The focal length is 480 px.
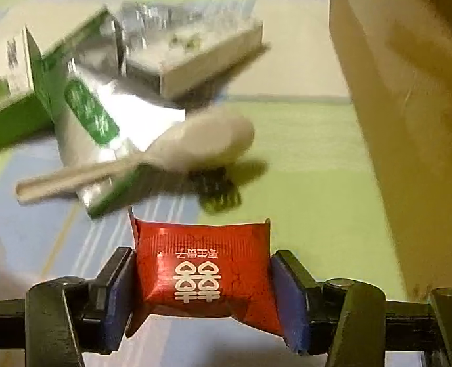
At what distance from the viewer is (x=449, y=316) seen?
80 mm

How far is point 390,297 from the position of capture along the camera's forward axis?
0.765 feet

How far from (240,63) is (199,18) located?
2.04 inches

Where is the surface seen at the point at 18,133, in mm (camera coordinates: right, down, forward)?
(-152, -35, 337)

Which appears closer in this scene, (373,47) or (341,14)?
(373,47)

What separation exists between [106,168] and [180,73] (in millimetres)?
93

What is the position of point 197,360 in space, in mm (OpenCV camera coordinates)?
(-13, 82, 216)

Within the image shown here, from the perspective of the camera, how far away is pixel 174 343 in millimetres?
224

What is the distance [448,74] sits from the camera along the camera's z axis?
16.1 cm

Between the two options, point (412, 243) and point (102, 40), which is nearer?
point (412, 243)

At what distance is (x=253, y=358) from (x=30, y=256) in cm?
13.8

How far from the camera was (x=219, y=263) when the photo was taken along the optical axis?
0.136m

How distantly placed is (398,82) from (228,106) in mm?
160

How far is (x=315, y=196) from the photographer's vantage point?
289 mm

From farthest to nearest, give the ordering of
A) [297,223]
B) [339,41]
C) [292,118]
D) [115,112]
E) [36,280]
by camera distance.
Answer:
[339,41]
[292,118]
[115,112]
[297,223]
[36,280]

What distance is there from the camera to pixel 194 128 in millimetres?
278

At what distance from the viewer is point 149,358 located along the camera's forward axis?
0.217 meters
